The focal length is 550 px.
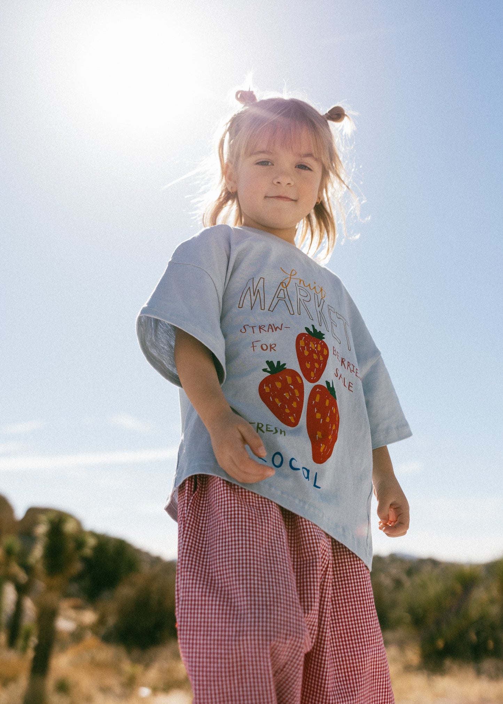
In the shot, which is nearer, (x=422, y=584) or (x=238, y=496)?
(x=238, y=496)

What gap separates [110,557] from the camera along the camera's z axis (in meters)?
18.4

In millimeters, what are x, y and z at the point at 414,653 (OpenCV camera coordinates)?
(3361, 6233, 11391)

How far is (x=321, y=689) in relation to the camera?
1.20 metres

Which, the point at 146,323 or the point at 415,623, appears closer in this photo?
the point at 146,323

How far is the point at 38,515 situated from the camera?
23203mm

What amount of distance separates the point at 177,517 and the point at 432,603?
472 inches

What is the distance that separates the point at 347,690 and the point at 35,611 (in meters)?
18.0

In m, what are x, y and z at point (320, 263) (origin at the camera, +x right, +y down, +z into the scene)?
(0.25, -0.32, 1.97)

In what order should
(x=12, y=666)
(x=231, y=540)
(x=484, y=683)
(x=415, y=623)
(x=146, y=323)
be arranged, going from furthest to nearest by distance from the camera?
(x=12, y=666) → (x=415, y=623) → (x=484, y=683) → (x=146, y=323) → (x=231, y=540)

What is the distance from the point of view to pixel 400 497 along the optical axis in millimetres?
1719

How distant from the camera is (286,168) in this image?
1698mm

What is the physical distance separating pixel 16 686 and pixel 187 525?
699 inches

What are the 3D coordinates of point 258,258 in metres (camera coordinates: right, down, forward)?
(0.02, -0.27, 1.58)

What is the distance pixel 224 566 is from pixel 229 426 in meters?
0.28

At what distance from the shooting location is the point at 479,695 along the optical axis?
9.48 metres

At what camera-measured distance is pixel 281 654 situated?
104 cm

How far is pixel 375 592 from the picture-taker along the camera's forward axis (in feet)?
41.4

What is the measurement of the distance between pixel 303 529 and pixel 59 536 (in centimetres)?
1269

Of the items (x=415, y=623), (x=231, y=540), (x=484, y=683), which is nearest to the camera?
(x=231, y=540)

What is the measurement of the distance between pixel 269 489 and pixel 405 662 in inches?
476

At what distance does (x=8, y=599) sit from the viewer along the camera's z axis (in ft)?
53.0

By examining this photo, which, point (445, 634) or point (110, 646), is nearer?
point (445, 634)
